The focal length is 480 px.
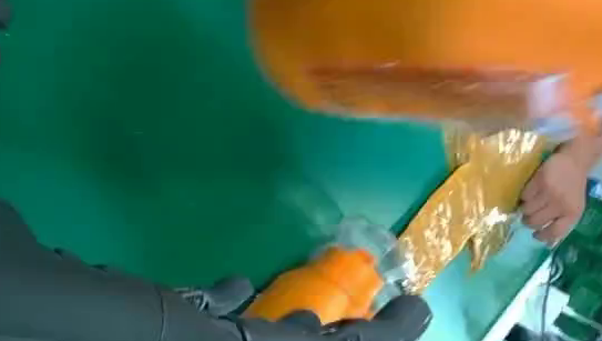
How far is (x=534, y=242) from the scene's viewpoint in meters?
0.79

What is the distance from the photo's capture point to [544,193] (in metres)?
0.62

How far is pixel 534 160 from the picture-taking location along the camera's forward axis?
2.068ft

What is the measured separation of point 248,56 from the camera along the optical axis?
0.26 metres

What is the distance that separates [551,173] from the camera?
61.9 cm

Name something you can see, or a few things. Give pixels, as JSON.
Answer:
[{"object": "bottle", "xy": [506, 1]}]

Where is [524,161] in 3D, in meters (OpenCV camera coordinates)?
(0.286, -0.011, 0.604)

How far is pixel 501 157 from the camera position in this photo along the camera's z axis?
546 millimetres

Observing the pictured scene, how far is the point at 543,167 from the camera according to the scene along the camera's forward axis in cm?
63.0

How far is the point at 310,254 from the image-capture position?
37.1 cm
